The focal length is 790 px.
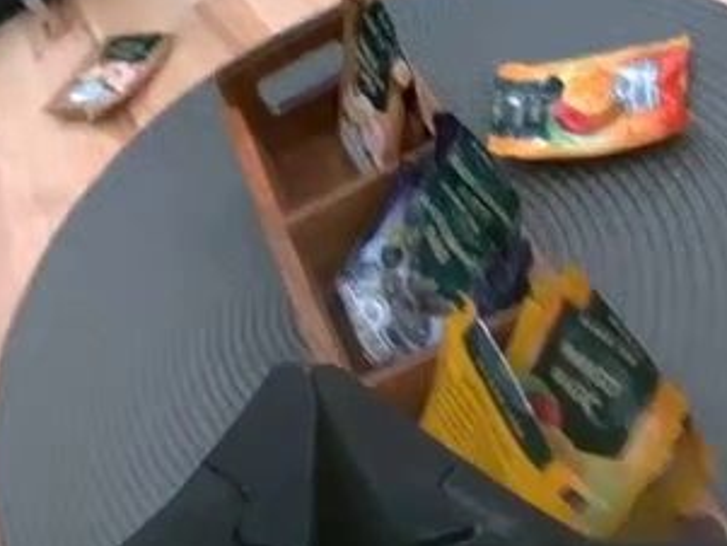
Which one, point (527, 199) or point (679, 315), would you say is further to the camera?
point (527, 199)

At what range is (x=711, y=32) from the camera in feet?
1.136

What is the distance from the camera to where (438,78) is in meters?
0.380

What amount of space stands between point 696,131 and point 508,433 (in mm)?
171

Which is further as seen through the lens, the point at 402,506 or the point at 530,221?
the point at 530,221

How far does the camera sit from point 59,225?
406mm

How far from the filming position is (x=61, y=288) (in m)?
0.379

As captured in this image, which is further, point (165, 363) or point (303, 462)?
point (165, 363)

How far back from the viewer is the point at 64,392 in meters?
0.341

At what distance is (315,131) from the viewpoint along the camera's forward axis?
0.362 meters

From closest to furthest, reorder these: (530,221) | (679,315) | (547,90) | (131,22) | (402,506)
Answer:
(402,506)
(679,315)
(530,221)
(547,90)
(131,22)

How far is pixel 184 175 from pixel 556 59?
185 millimetres

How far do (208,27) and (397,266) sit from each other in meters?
0.262

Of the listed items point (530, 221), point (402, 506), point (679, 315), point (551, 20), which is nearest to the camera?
point (402, 506)

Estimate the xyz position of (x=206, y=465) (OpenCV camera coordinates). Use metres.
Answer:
(-0.015, 0.018, 0.072)

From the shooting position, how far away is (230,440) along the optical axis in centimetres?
7.8

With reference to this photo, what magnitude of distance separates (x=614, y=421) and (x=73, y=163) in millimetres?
342

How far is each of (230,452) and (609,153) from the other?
0.282m

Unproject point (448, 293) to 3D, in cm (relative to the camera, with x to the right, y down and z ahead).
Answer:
(2.6, 0.7, 26.3)

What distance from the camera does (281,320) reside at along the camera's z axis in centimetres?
32.8

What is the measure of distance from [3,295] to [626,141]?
30.4 centimetres

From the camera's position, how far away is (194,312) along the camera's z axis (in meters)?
0.344

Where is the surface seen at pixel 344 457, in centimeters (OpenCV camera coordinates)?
(-0.2, 1.9, 8.1)
